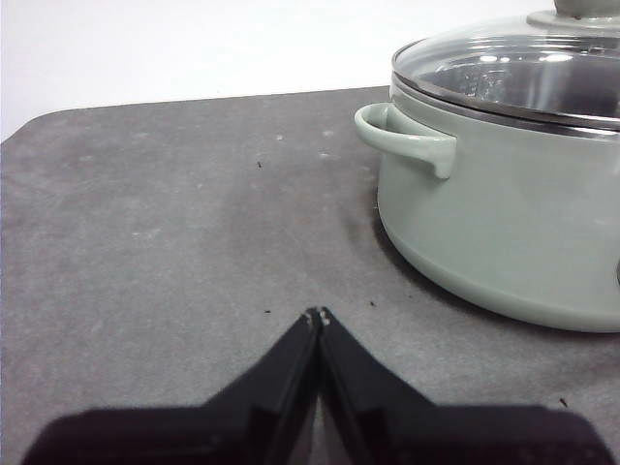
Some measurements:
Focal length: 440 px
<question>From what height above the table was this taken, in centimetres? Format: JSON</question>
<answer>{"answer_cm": 20.8}</answer>
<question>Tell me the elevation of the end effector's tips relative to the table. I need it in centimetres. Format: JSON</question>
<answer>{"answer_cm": 11.3}</answer>
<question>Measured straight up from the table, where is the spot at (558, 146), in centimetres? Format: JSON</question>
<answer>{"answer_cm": 12.6}</answer>
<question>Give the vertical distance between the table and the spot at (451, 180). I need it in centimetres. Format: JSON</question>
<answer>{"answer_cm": 9.6}</answer>
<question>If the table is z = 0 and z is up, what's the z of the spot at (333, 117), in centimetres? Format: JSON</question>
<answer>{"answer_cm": 0.0}</answer>
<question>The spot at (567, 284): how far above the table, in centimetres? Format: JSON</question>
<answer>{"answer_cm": 5.2}</answer>
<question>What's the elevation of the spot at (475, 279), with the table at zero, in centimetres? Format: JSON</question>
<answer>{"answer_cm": 3.9}</answer>
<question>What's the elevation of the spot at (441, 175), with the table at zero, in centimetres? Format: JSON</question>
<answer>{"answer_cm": 9.8}</answer>
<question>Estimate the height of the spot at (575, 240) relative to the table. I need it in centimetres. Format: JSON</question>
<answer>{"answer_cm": 7.9}</answer>
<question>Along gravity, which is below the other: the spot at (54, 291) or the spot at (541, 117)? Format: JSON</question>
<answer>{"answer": "spot at (54, 291)"}</answer>
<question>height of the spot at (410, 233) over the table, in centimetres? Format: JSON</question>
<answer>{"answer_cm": 4.6}</answer>
